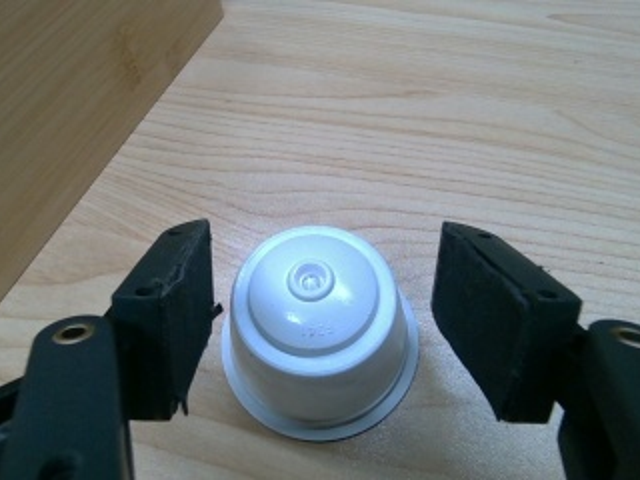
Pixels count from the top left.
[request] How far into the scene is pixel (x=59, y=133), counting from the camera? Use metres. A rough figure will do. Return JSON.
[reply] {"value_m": 0.13}
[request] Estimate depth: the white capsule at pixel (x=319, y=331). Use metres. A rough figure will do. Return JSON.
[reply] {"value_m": 0.09}
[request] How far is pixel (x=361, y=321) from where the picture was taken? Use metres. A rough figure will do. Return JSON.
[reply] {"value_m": 0.09}
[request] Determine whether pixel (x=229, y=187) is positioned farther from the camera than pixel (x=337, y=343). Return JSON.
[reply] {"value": true}
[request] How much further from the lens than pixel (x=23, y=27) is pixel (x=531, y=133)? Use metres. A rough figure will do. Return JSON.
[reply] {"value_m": 0.04}
